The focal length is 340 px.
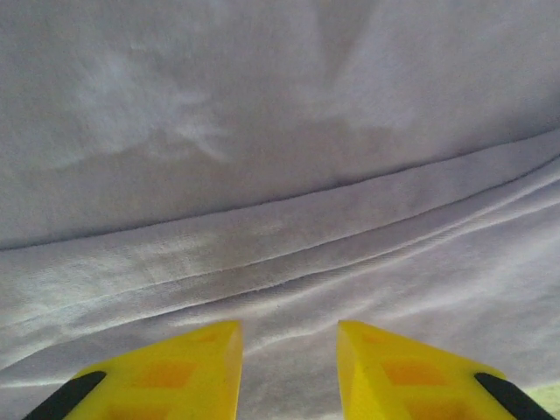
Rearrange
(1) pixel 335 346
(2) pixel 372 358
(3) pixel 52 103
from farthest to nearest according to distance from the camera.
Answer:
(1) pixel 335 346 → (3) pixel 52 103 → (2) pixel 372 358

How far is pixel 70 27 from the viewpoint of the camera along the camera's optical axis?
86mm

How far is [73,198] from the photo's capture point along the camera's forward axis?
0.100m

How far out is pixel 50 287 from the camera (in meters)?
0.109

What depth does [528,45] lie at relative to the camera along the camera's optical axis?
98 millimetres

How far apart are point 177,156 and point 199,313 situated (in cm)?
5.3

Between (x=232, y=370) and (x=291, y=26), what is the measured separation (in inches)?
3.49

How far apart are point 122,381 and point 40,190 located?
0.221ft

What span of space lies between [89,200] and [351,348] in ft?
0.275

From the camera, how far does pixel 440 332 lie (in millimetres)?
131

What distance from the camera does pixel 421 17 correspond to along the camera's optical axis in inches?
3.65

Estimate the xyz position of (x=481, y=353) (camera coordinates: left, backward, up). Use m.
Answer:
(-0.079, -0.135, -0.057)

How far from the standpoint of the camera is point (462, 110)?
10.3cm

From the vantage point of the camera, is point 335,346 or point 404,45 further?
point 335,346

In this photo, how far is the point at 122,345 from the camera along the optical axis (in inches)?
4.64

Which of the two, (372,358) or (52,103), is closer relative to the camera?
(372,358)

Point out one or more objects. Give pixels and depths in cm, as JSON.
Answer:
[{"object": "lavender T-shirt", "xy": [280, 157], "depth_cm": 10.2}]

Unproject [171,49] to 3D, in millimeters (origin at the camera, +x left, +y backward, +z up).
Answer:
(30, -90, 43)
